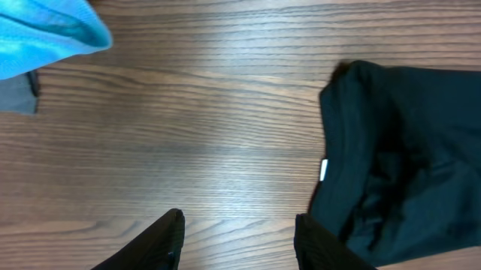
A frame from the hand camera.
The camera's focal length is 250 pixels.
<question>Estimate the left/right move needed to align the gripper with the garment near [19, 87]. (Unit: cm)</question>
<answer>left by 17.5</answer>
<question>How much more must the gripper move forward for its fingers to be level with the garment near [19, 87] (cm)? Just the number.</question>
<answer>11.6</answer>
<question>How close are the fingertips to the cloth near [396, 203], distance-wise (cm)? Just the number.</question>
<answer>27.7</answer>
<question>wrist view, how much up or down to line the jaws with the garment near [19, 87] (cm)?</question>
<answer>up by 2.3</answer>
